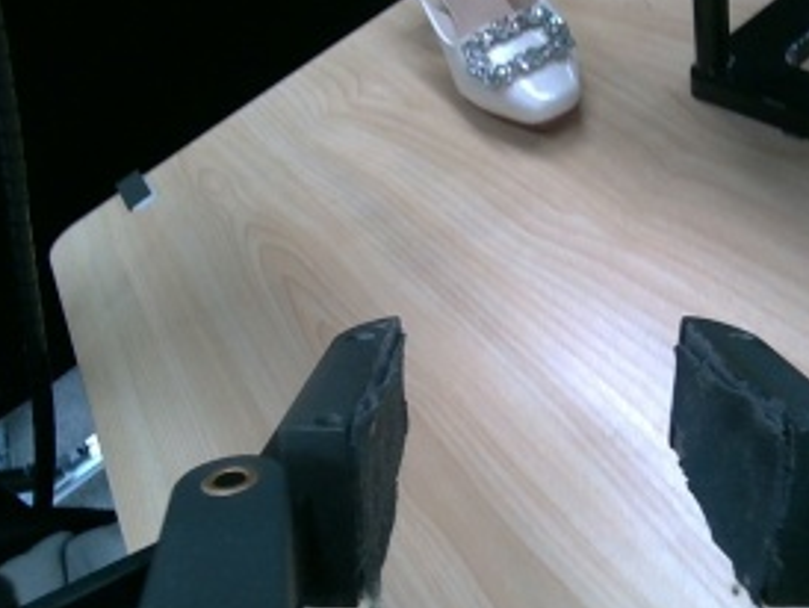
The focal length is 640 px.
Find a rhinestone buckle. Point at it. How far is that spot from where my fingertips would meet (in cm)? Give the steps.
Where the fingertips would meet: pixel (539, 370), depth ≈ 11.2 cm
Rhinestone buckle: pixel (529, 19), depth ≈ 35.1 cm
Ahead = object depth - fingertip depth = 35.1 - 11.2 = 23.9 cm
Right of the fingertips ≈ 1.4 cm
Down from the fingertips ≈ -17.9 cm
Total distance = sqrt(ahead^2 + right^2 + down^2) = sqrt(23.9^2 + 1.4^2 + (-17.9)^2) = 29.9 cm
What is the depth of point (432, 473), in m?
0.255
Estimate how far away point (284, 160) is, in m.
0.432
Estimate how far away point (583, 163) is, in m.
0.335
